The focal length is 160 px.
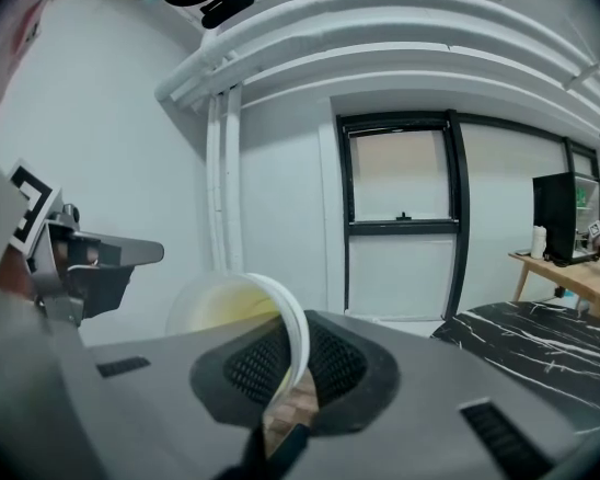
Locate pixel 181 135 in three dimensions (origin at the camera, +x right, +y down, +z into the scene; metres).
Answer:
(-0.940, -0.810, 0.988)

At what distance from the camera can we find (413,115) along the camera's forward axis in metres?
0.890

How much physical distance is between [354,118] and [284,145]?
60.6cm

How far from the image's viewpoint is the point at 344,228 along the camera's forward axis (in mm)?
1207

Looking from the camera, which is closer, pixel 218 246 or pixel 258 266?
pixel 218 246

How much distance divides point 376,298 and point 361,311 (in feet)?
0.567

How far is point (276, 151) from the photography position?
102.9 centimetres

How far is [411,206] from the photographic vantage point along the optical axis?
42.58 inches

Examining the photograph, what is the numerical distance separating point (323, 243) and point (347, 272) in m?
0.425

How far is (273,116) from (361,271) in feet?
4.411

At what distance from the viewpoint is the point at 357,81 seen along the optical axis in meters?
0.759

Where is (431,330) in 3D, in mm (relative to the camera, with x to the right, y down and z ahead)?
(1015, 716, 1005)

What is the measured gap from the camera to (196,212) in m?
1.201

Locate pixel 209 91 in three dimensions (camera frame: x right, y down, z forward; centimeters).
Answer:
(-63.2, -102.0, 80.7)

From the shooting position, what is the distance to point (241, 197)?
117.8 cm

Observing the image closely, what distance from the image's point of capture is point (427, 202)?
1034mm

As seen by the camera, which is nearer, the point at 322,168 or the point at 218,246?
the point at 322,168

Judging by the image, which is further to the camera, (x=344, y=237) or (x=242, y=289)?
(x=344, y=237)

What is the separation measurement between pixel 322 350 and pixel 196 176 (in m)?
1.509

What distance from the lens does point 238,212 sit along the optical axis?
98.9 centimetres

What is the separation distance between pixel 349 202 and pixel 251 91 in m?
1.172
